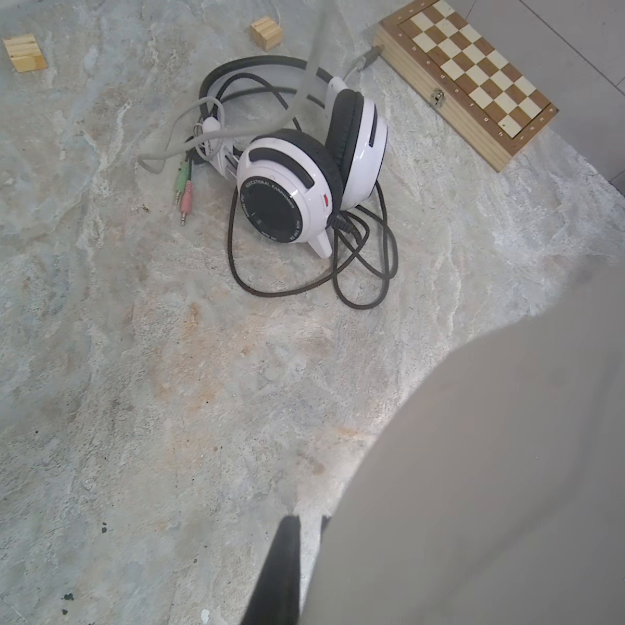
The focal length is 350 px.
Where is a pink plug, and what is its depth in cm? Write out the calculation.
Pixel: (187, 194)
Opposite edges: (185, 223), (186, 181)
Apparent size = √((186 − 185)² + (223 − 181)²) = 42 px
True size ≈ 4.4 cm
Depth = focal length × true size / apparent size = 350 × 4.4 / 42 = 36.7 cm
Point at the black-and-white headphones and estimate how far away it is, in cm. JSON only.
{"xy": [299, 178], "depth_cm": 29.7}
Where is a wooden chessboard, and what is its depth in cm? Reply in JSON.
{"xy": [445, 59], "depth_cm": 46.0}
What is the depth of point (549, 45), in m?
0.510
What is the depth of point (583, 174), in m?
0.492
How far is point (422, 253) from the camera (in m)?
0.407
